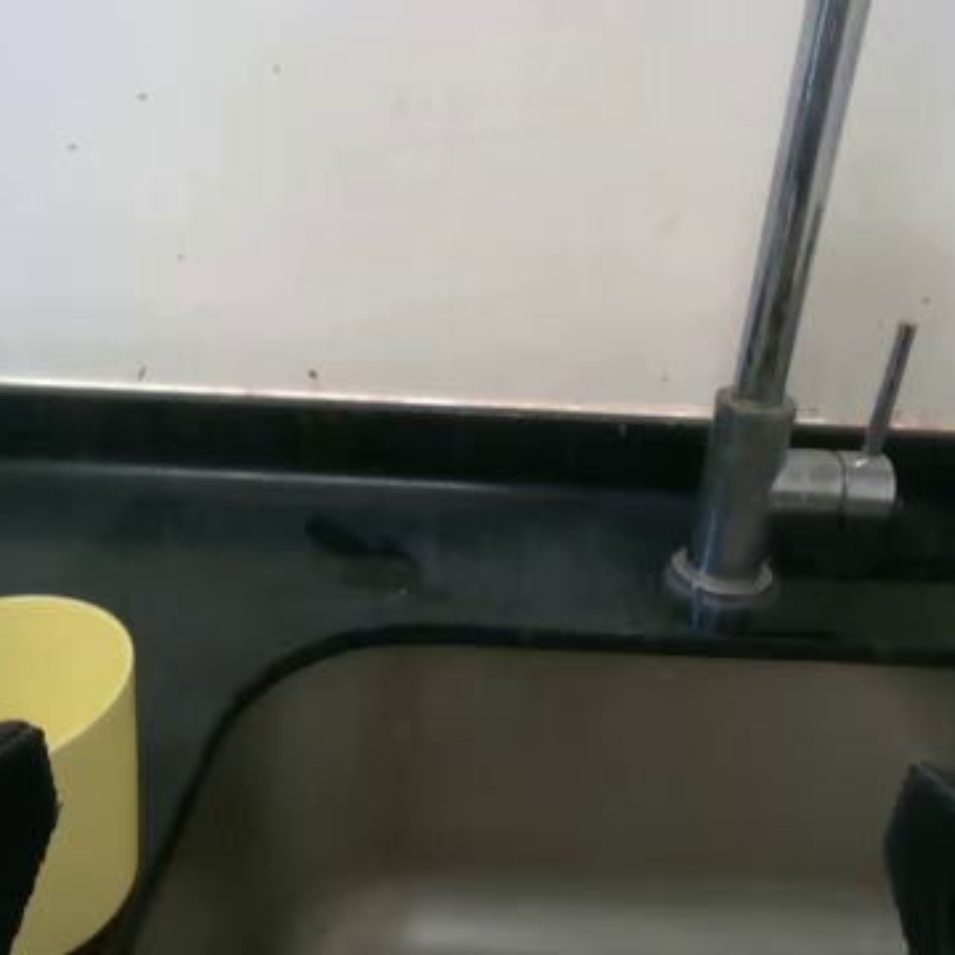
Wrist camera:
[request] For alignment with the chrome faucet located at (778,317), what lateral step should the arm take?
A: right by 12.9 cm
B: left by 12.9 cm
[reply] A
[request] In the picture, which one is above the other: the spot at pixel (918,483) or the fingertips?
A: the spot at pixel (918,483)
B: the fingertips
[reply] A
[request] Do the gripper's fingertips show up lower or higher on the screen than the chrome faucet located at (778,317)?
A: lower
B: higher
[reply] A
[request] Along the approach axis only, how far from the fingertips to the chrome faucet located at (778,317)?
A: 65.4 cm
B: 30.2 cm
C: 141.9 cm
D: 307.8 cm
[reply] B
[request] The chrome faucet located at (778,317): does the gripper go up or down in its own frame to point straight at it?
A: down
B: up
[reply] A
